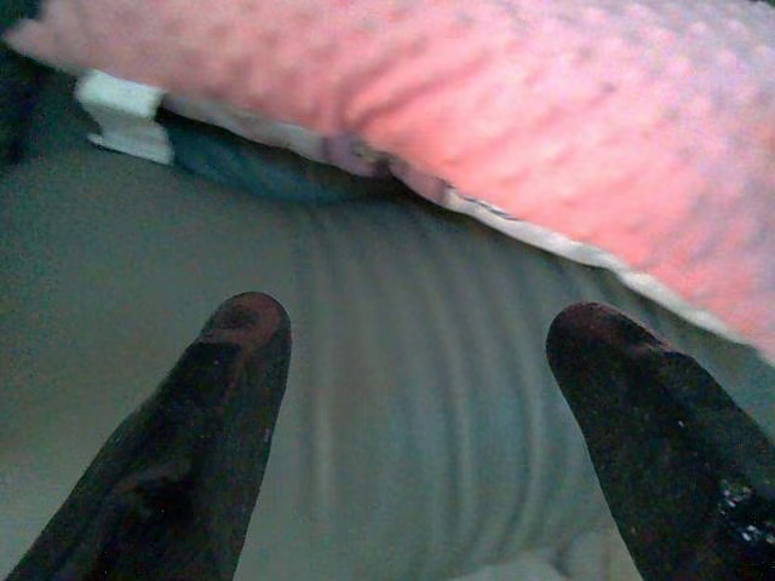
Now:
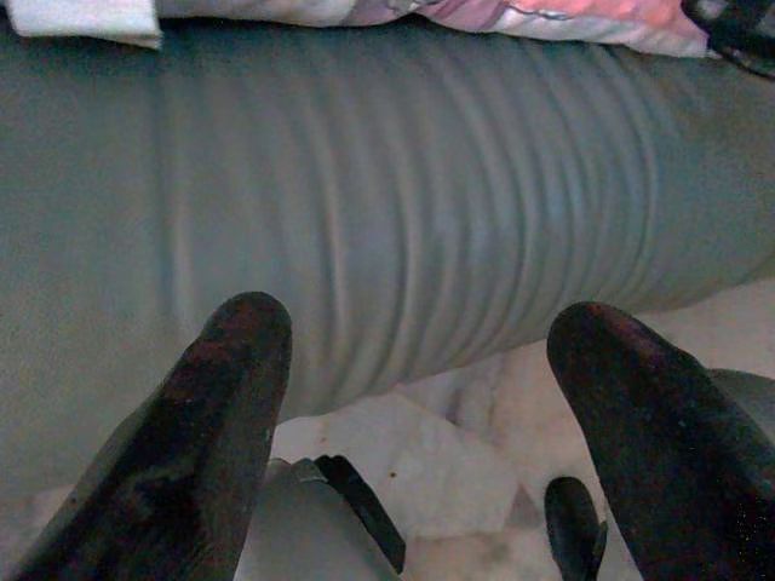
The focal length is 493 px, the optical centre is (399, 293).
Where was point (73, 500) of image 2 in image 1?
on the gripper
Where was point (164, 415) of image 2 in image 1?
on the gripper
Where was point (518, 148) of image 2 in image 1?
hidden
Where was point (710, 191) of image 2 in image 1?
out of view
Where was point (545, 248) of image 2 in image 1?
hidden
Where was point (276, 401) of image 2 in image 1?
on the gripper
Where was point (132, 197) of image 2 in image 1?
hidden
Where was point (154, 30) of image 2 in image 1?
moved
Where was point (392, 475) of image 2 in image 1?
out of view
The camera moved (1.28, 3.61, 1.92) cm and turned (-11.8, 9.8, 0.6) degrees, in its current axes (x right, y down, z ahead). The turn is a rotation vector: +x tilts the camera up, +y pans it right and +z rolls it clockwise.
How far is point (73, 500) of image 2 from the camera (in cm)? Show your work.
Match in image 1: it moves with the camera, so can't triangulate
Estimated depth: about 5.5 cm
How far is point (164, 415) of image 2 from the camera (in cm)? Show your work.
Match in image 1: it moves with the camera, so can't triangulate
Estimated depth: about 6.1 cm
